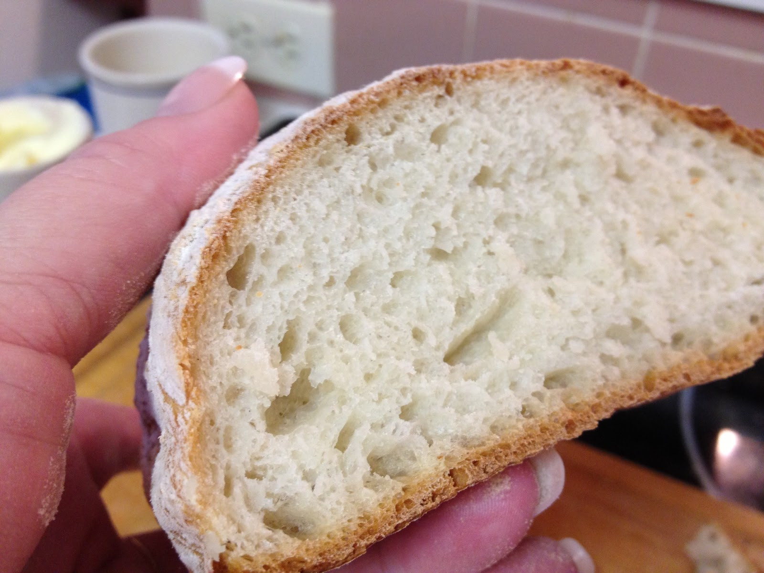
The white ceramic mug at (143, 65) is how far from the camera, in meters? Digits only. 0.495
